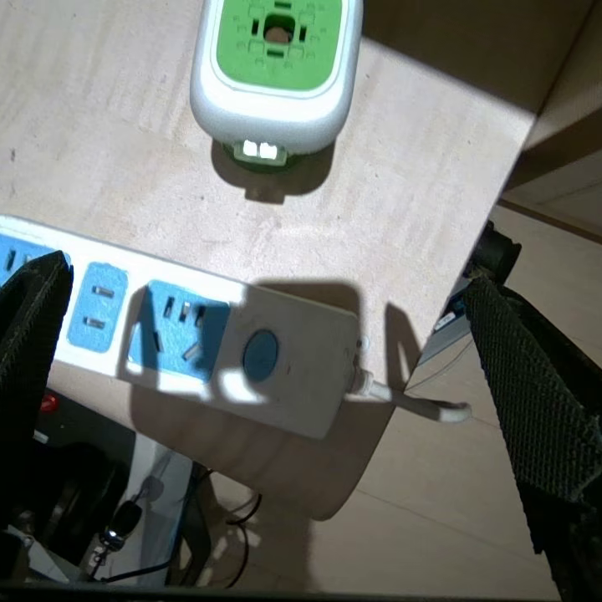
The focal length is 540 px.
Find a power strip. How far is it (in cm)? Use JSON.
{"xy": [235, 345], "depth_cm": 20.8}
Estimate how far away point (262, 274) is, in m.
0.234
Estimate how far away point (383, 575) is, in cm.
94.8
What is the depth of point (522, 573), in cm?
91.2
